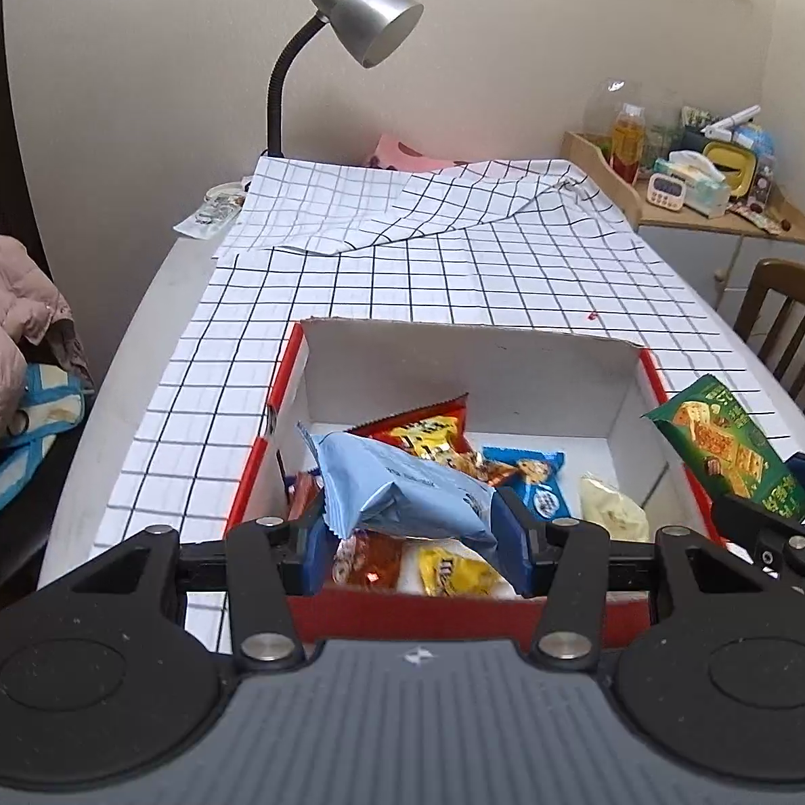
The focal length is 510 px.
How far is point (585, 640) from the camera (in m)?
0.060
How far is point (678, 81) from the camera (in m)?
0.966
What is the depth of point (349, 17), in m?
0.616
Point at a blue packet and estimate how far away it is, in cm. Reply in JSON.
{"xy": [379, 488], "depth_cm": 13.2}
